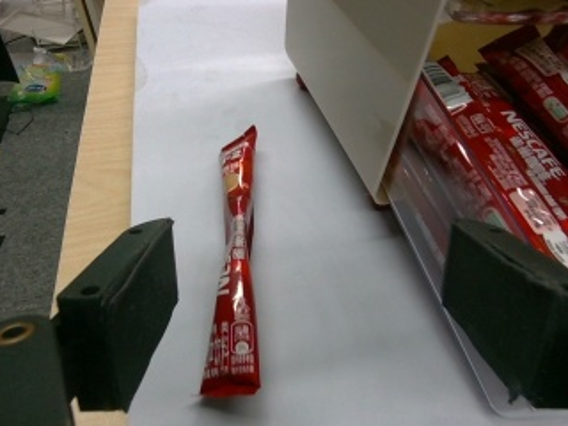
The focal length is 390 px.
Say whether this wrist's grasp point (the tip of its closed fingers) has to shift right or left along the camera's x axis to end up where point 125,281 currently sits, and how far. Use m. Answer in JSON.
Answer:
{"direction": "left", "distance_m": 0.039}

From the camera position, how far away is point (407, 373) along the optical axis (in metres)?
0.15

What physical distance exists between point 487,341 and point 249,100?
22.7cm

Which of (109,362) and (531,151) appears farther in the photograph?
(531,151)

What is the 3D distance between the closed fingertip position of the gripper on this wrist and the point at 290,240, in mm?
78

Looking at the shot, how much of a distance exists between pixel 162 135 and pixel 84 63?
62.35 inches

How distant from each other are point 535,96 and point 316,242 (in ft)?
0.38

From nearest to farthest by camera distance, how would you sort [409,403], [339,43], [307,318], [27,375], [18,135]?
[27,375] < [409,403] < [307,318] < [339,43] < [18,135]

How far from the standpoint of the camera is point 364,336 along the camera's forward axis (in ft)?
0.53

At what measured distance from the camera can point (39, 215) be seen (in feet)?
3.29

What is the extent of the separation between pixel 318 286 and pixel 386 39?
0.11 m

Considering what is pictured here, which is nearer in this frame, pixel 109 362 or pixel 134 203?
pixel 109 362

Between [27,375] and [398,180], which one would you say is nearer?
[27,375]

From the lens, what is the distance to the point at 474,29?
183 mm

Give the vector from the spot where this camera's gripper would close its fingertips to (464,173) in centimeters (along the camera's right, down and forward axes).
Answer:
(5.2, -2.1, 1.6)

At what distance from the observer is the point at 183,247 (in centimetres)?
18.5

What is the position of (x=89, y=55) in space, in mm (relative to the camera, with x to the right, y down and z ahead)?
(-801, -647, 1571)

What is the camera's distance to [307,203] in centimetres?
20.9

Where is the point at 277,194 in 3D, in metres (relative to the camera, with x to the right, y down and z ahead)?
(-0.003, -0.010, 0.212)

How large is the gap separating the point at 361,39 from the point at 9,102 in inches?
59.75

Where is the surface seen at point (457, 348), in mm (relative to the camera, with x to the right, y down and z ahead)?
(72, 56, 159)

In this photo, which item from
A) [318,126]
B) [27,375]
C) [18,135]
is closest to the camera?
[27,375]

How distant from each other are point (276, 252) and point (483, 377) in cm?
9.8

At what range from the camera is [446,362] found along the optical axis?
155 millimetres

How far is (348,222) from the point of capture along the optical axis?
201 mm

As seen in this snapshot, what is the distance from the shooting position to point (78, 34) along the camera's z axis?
1.64m

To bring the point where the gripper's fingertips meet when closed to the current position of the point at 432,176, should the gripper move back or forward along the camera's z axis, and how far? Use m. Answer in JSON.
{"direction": "forward", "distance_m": 0.033}
